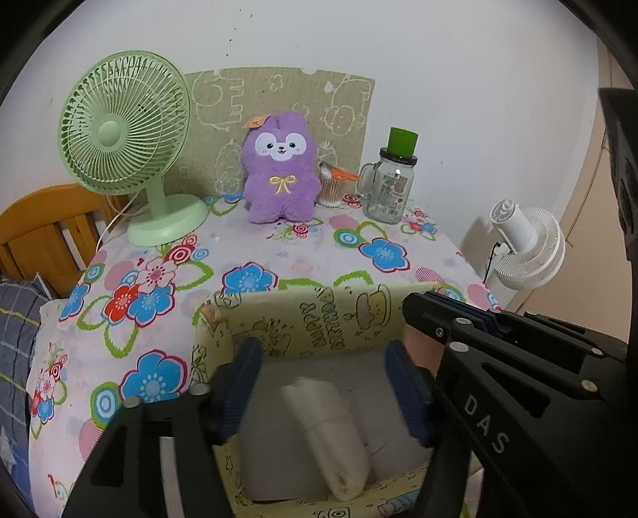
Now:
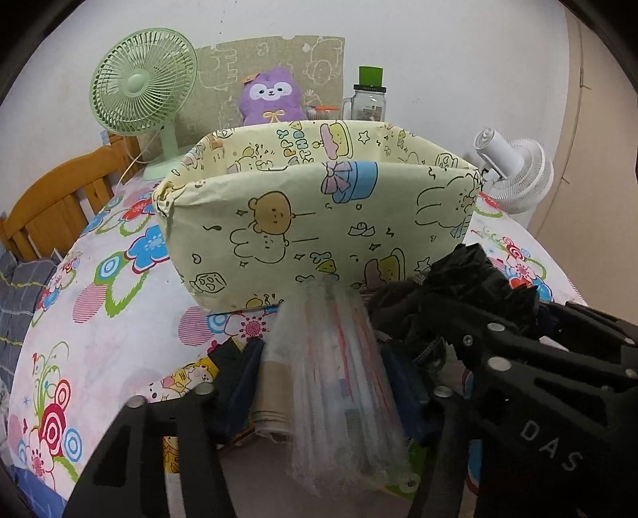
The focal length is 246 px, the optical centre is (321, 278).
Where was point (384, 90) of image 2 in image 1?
[414, 162]
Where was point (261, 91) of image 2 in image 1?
[270, 144]
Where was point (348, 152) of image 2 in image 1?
[383, 320]
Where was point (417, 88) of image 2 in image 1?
[443, 148]
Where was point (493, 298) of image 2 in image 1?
moved
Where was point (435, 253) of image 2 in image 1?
hidden
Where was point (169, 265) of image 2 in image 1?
hidden
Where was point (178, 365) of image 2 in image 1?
out of view
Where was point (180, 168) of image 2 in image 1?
hidden
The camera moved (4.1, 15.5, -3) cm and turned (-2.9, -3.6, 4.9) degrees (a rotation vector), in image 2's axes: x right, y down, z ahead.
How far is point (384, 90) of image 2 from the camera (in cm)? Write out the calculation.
In image 1: (414, 162)
Lens distortion: too large to triangulate
Depth by eye ≈ 39.6 cm
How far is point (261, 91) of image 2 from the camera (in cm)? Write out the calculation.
In image 1: (270, 144)
Lens distortion: too large to triangulate
Depth by eye ≈ 39.7 cm
